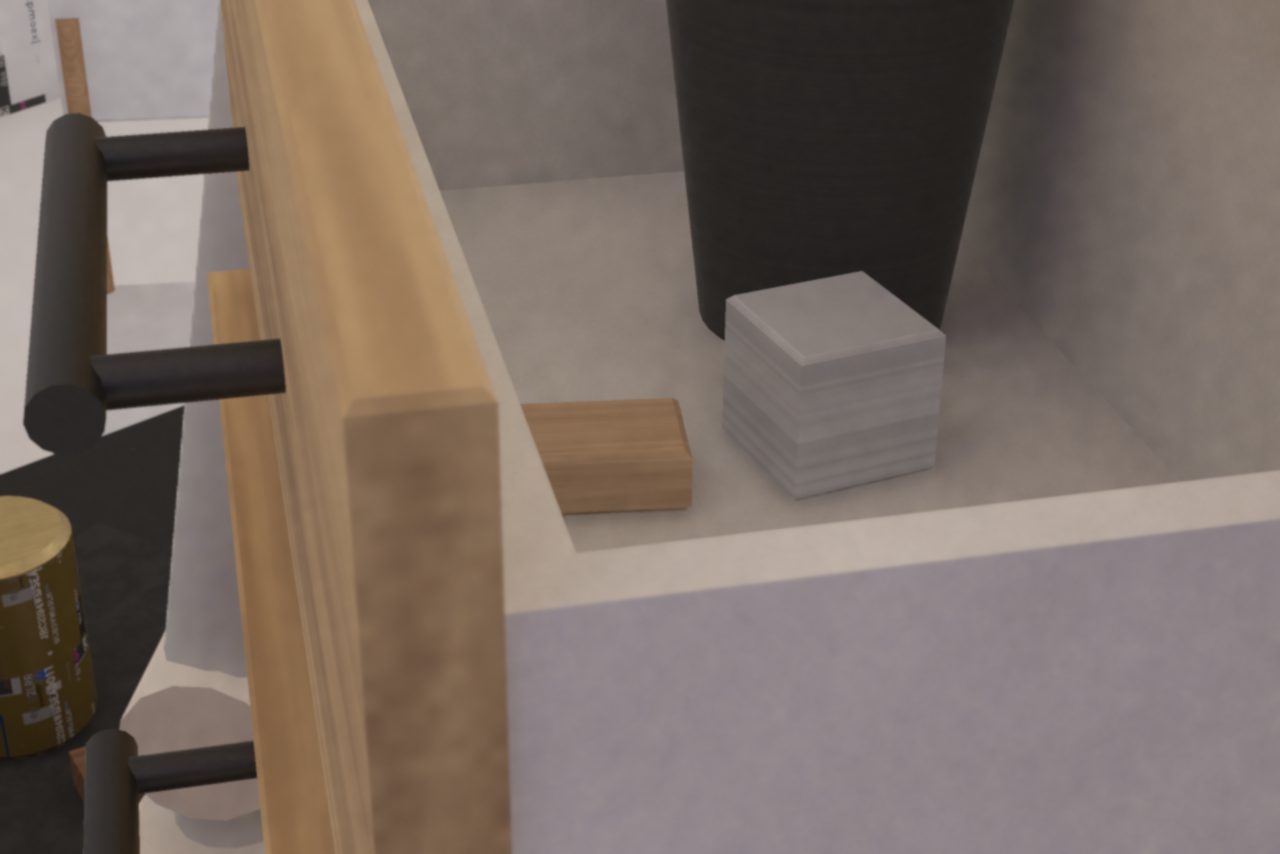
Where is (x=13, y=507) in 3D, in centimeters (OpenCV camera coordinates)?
(-30.3, 3.9, 96.7)

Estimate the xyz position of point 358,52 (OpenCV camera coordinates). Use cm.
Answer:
(-3.2, -4.2, 22.6)

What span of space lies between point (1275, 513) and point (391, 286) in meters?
0.082

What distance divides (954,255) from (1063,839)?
236mm

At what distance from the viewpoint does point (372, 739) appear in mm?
168

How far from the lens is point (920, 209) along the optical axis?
1.301 feet

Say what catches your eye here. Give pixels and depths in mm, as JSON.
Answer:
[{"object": "block", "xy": [614, 454], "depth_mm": 355}]

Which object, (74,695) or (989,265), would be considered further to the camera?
(74,695)

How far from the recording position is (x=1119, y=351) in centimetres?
39.2

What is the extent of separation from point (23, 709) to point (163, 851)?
13.7 cm

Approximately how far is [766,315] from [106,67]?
221.8cm

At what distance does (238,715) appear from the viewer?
815mm

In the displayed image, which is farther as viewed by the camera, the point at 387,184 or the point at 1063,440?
the point at 1063,440

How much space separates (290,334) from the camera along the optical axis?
0.801ft

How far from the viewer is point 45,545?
938mm

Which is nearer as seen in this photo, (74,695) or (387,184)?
(387,184)

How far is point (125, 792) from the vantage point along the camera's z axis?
1.337ft

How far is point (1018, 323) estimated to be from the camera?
43.1cm
